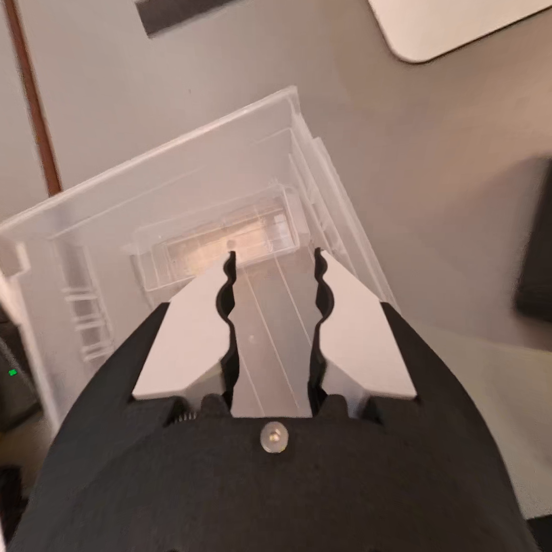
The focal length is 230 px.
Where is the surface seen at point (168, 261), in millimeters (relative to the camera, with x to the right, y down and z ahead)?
(-113, -16, 243)

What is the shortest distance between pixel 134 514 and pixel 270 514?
0.076 feet

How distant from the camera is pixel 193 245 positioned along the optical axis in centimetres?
24.2

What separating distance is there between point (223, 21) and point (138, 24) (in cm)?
9.9

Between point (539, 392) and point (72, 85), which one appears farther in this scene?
point (72, 85)

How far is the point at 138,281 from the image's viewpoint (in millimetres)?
239

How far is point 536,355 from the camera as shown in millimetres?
210

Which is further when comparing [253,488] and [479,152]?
[479,152]

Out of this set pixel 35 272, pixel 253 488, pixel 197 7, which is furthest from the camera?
pixel 197 7

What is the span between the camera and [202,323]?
0.082 meters

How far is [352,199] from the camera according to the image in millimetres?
232

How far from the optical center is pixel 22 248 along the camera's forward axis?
159mm

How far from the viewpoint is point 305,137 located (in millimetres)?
145

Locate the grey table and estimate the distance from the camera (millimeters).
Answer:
(418, 149), 228 millimeters

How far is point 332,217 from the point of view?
153 mm

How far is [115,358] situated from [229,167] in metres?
0.150

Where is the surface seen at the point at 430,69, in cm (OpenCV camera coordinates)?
(15.4, -20.6, 23.1)

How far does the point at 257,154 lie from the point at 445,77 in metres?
0.218
